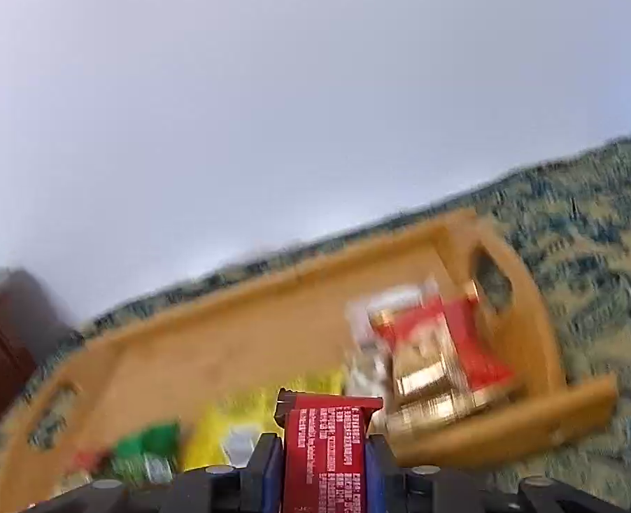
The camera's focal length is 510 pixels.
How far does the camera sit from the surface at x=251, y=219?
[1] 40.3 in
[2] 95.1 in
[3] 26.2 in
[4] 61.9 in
3
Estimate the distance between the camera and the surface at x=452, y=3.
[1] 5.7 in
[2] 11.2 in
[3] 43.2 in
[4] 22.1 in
4
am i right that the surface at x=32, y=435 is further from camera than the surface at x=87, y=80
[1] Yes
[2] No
2
